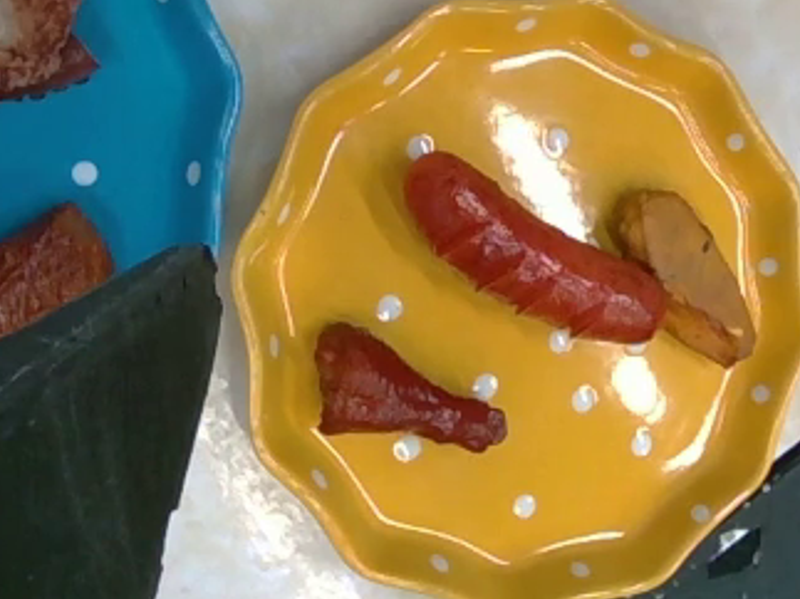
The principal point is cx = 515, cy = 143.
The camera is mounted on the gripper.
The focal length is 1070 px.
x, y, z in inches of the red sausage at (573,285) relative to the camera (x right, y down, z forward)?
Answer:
0.7, 1.7, 12.8
